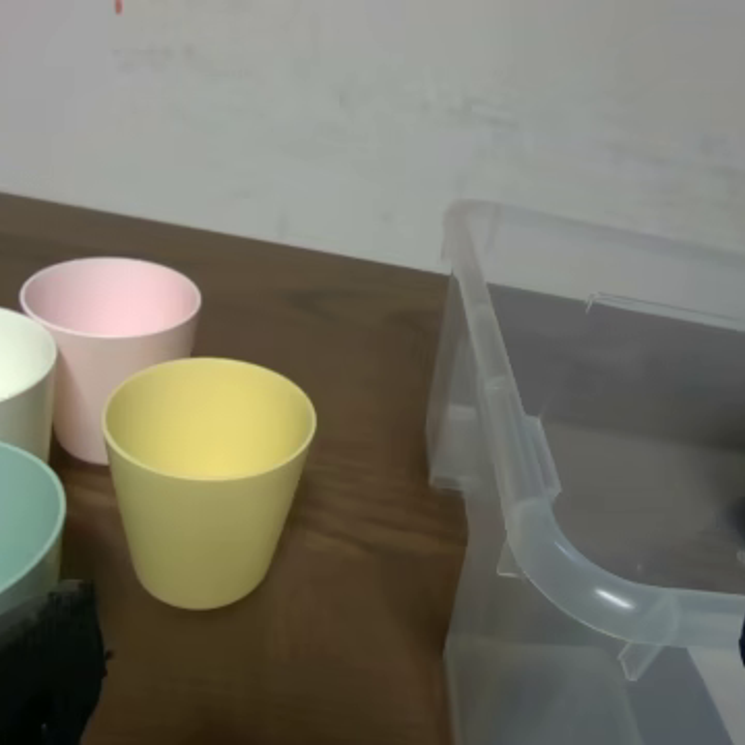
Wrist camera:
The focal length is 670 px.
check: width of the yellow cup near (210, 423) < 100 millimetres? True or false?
True.

